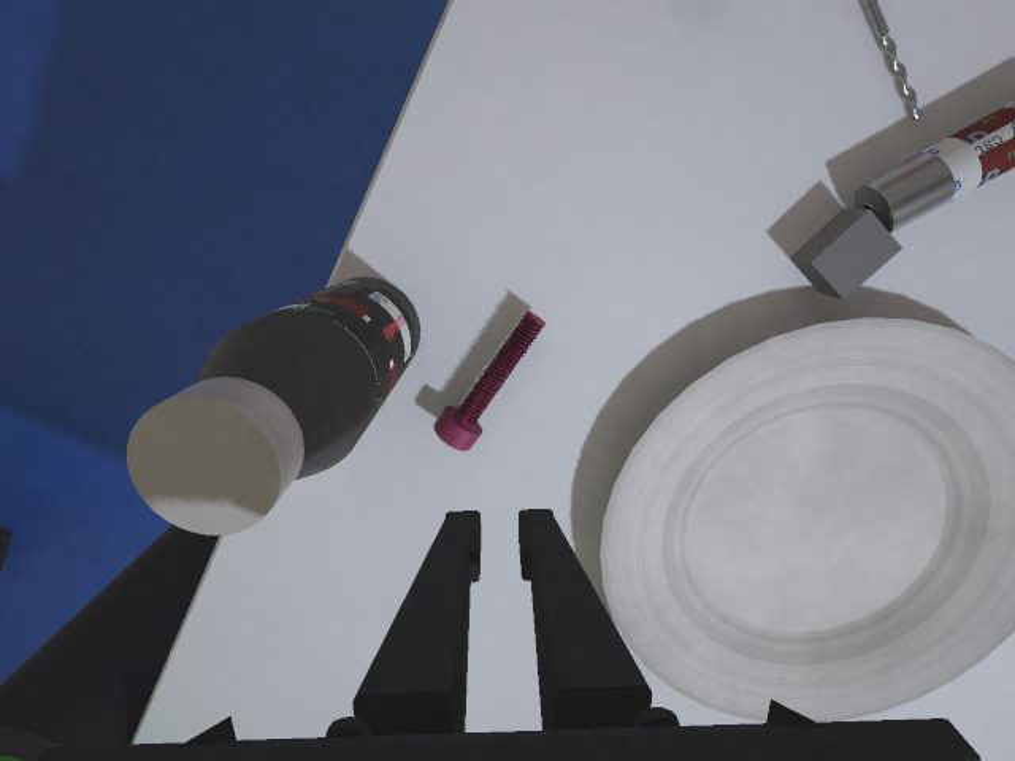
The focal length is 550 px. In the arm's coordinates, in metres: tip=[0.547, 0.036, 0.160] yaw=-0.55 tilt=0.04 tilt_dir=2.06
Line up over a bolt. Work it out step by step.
Bolt: at (465, 417)
Spot straight below the gripper: (506, 376)
Offset right in the picture ~ -0.016 m
Offset up in the picture ~ -0.014 m
Picture right, in the arm's axes = (cos(yaw), sin(yaw)) = (cos(-0.55), sin(-0.55)) = (0.853, -0.523)
Picture up, in the arm's axes = (-sin(yaw), cos(yaw)) = (0.523, 0.853)
Move = offset right * picture right + offset up * picture up = -0.016 * (0.853, -0.523) + (-0.014) * (0.523, 0.853) = (-0.021, -0.004) m
New position = tip + move = (0.547, 0.036) + (-0.021, -0.004) = (0.526, 0.032) m
Distance to move = sqrt((-0.021)**2 + (-0.004)**2) = 0.021 m
Lined up to begin with (within 0.02 m)? 0.021 >= 0.02, so no
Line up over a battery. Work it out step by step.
Battery: at (942, 172)
Spot straight below the gripper: (506, 376)
Offset right in the picture ~ 0.153 m
Offset up in the picture ~ 0.080 m
Picture right, in the arm's axes = (cos(yaw), sin(yaw)) = (cos(-0.55), sin(-0.55)) = (0.853, -0.523)
Picture up, in the arm's axes = (-sin(yaw), cos(yaw)) = (0.523, 0.853)
Move = offset right * picture right + offset up * picture up = 0.153 * (0.853, -0.523) + 0.080 * (0.523, 0.853) = (0.172, -0.012) m
New position = tip + move = (0.547, 0.036) + (0.172, -0.012) = (0.719, 0.024) m
Distance to move = sqrt(0.172**2 + (-0.012)**2) = 0.172 m
Lined up to begin with (within 0.02 m)? 0.172 >= 0.02, so no
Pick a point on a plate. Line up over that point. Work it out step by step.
Plate: at (822, 522)
Spot straight below the gripper: (506, 376)
Offset right in the picture ~ 0.143 m
Offset up in the picture ~ -0.069 m
Picture right, in the arm's axes = (cos(yaw), sin(yaw)) = (cos(-0.55), sin(-0.55)) = (0.853, -0.523)
Picture up, in the arm's axes = (-sin(yaw), cos(yaw)) = (0.523, 0.853)
Move = offset right * picture right + offset up * picture up = 0.143 * (0.853, -0.523) + (-0.069) * (0.523, 0.853) = (0.086, -0.134) m
New position = tip + move = (0.547, 0.036) + (0.086, -0.134) = (0.633, -0.098) m
Distance to move = sqrt(0.086**2 + (-0.134)**2) = 0.159 m
Lined up to begin with (within 0.02 m)? 0.159 >= 0.02, so no
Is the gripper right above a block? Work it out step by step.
Block: at (846, 252)
Spot straight below the gripper: (506, 376)
Offset right in the picture ~ 0.127 m
Offset up in the picture ~ 0.052 m
Picture right, in the arm's axes = (cos(yaw), sin(yaw)) = (cos(-0.55), sin(-0.55)) = (0.853, -0.523)
Picture up, in the arm's axes = (-sin(yaw), cos(yaw)) = (0.523, 0.853)
Move = offset right * picture right + offset up * picture up = 0.127 * (0.853, -0.523) + 0.052 * (0.523, 0.853) = (0.136, -0.022) m
New position = tip + move = (0.547, 0.036) + (0.136, -0.022) = (0.683, 0.014) m
Distance to move = sqrt(0.136**2 + (-0.022)**2) = 0.138 m
Lined up (within 0.02 m)? 0.138 >= 0.02, so no
